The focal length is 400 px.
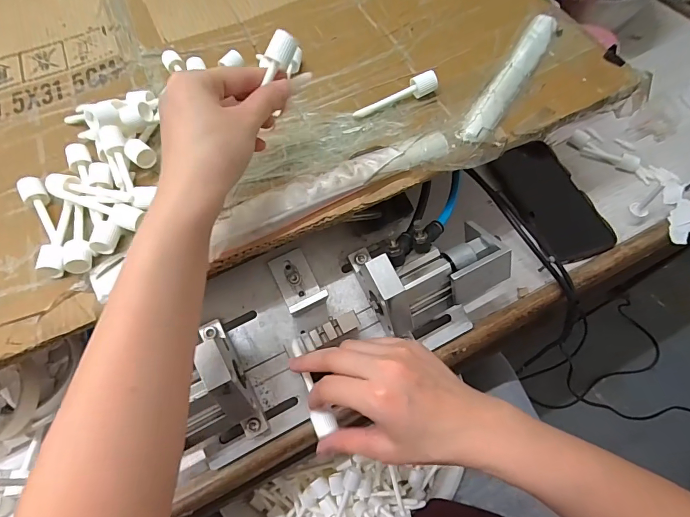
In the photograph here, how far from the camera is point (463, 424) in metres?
0.265

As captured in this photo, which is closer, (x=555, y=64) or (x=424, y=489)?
(x=555, y=64)

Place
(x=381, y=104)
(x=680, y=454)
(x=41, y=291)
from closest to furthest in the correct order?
(x=41, y=291)
(x=381, y=104)
(x=680, y=454)

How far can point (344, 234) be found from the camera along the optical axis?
0.409 meters

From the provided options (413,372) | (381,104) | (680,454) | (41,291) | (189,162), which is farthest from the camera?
(680,454)

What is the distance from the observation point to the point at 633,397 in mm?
1106

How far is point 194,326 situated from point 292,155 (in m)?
0.184

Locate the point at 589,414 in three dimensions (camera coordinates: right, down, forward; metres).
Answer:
(0.689, 0.441, 1.124)

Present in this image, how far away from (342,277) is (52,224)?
0.255 metres

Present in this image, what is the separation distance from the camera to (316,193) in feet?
1.047

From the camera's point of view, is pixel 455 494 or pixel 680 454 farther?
pixel 680 454

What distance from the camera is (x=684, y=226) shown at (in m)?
0.452

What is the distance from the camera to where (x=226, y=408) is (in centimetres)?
32.1

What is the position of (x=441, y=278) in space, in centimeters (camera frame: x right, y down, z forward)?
(8.5, 1.8, 34.9)

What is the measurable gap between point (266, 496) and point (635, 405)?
1074mm

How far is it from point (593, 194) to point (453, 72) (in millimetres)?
238

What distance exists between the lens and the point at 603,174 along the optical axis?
0.504 metres

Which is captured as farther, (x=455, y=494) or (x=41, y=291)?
(x=455, y=494)

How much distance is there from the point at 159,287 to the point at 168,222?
35 mm

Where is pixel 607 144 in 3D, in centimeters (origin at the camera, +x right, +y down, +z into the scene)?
(35.0, -15.2, 53.1)

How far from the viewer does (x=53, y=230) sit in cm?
32.9

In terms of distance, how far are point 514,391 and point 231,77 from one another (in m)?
0.562

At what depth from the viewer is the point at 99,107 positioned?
0.332 m
